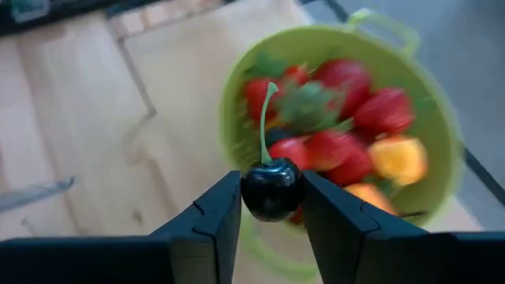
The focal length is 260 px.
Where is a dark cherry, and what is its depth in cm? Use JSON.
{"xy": [271, 182], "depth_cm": 9.6}
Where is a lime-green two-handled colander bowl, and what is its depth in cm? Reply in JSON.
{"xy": [304, 44], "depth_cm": 19.3}
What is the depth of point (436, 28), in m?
1.752
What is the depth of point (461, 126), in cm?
146.6
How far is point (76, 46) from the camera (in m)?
0.416
